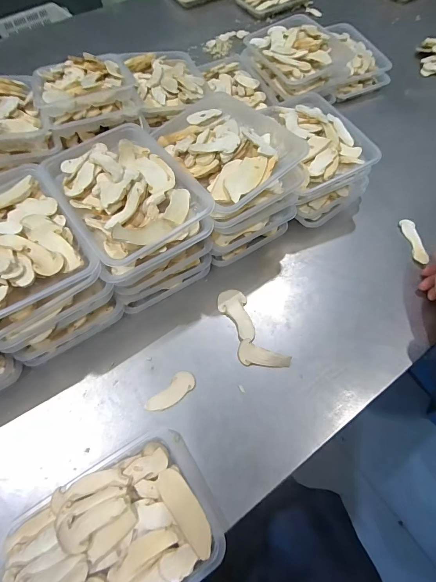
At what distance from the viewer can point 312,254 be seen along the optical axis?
468 mm

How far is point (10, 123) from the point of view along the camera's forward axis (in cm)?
39.7

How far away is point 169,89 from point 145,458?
539mm

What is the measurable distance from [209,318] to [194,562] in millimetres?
252

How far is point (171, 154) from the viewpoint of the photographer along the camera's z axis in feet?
1.310

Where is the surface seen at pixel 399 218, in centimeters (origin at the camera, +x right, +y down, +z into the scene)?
(29.1, -11.6, 49.9)

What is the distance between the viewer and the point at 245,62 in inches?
24.79

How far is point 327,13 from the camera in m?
0.837

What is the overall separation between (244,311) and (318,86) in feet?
1.482

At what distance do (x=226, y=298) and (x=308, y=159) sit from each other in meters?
0.227

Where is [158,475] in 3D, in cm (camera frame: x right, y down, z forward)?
(-6.1, 18.9, 31.9)

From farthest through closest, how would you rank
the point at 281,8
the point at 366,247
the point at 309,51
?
the point at 281,8
the point at 309,51
the point at 366,247

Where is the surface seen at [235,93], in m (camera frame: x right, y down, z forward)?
(0.034, -0.375, 0.591)

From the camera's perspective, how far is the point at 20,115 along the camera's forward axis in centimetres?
42.6

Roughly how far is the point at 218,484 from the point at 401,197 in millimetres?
520

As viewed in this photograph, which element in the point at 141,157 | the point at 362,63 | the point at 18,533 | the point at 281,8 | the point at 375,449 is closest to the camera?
the point at 18,533

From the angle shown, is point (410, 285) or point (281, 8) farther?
point (281, 8)

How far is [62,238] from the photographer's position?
322 mm

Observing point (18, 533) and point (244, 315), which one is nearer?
point (18, 533)

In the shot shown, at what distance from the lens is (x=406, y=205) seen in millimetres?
520

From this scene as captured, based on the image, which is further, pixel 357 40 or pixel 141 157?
pixel 357 40

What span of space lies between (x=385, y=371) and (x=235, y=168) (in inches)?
12.02

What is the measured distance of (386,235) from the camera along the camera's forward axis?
0.483 m
